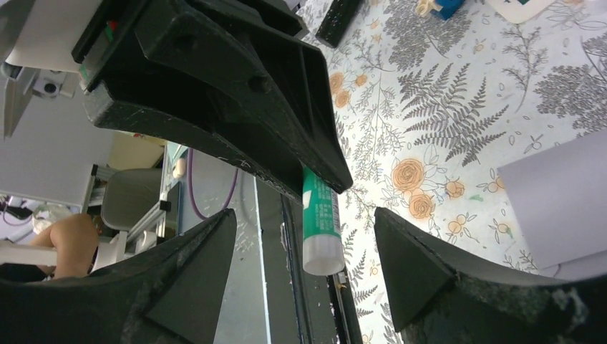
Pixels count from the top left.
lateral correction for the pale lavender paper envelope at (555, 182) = Right.
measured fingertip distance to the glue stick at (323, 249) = 19 mm.
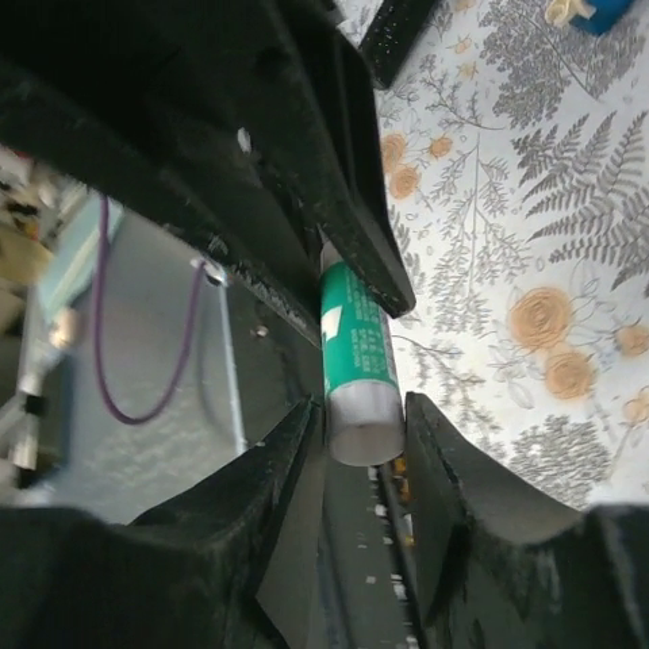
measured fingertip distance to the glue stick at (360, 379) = 9 mm.
